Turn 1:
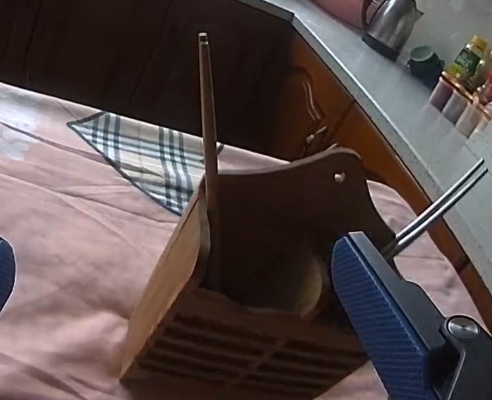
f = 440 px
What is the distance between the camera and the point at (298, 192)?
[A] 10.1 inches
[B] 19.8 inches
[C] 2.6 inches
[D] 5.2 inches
[A]
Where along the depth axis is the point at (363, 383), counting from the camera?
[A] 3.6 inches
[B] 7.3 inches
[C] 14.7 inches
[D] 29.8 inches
[C]
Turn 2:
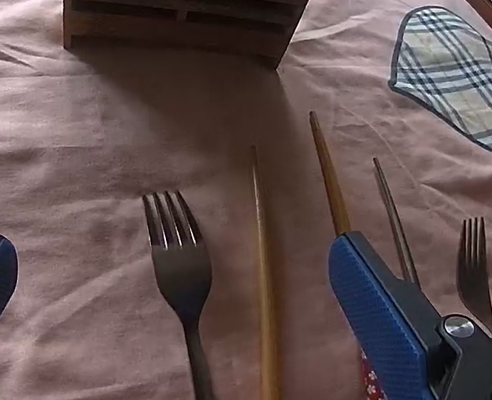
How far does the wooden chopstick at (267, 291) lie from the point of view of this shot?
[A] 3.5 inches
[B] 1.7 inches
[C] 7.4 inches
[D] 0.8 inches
[C]
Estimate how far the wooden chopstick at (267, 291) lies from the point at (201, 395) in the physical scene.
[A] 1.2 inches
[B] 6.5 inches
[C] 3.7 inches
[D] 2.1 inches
[D]
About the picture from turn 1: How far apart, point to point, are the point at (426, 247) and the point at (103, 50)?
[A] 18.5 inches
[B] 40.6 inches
[B]
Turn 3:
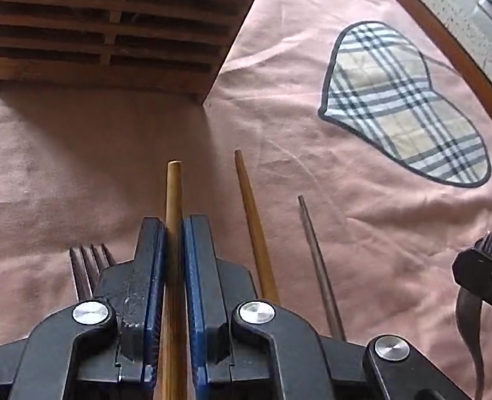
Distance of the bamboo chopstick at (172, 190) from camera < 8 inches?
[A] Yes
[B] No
[A]
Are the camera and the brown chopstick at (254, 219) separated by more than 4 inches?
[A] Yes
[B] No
[A]
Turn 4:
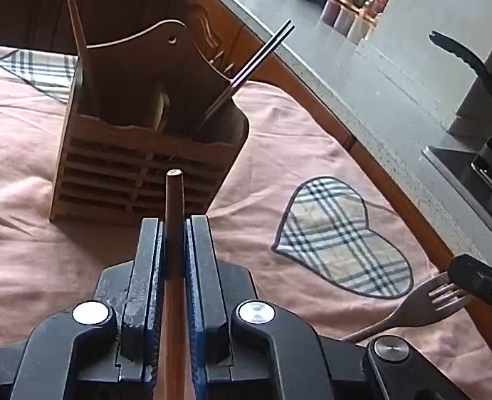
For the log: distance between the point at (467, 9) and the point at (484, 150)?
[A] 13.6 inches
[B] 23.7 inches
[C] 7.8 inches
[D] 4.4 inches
[A]
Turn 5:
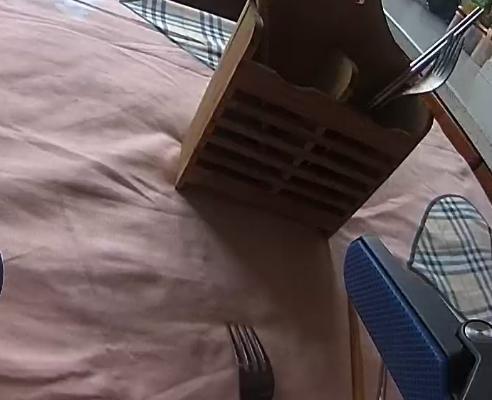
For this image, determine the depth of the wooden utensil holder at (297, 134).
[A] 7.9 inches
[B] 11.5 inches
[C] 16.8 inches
[B]
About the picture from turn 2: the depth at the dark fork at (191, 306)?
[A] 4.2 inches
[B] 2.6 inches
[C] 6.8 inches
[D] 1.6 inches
[C]
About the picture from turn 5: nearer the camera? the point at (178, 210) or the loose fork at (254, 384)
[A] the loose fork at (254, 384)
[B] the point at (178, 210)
[A]
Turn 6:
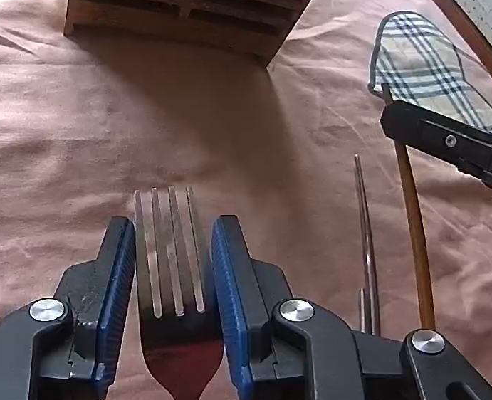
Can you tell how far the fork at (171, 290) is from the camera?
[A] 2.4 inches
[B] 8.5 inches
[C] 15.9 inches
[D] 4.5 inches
[D]
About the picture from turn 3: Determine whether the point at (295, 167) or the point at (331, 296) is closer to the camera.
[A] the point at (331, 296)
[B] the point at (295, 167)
[A]
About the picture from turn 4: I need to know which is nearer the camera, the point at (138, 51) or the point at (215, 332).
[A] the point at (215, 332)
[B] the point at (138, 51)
[A]
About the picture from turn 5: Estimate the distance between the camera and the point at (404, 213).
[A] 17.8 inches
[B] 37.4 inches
[A]
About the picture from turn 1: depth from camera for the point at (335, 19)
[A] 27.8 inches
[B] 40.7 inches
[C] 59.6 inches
[C]
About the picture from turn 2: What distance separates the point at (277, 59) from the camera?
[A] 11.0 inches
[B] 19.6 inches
[A]
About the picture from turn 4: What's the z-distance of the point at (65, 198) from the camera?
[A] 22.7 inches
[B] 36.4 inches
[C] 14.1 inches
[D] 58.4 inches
[C]
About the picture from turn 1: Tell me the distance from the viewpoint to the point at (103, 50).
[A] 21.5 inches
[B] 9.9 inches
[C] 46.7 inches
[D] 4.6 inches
[C]
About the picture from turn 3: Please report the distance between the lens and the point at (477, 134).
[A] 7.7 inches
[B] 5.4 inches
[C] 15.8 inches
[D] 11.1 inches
[C]
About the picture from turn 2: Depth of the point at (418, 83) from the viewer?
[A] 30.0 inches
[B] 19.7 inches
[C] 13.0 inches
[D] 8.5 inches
[C]
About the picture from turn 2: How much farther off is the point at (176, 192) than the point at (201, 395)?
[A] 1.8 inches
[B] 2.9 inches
[A]
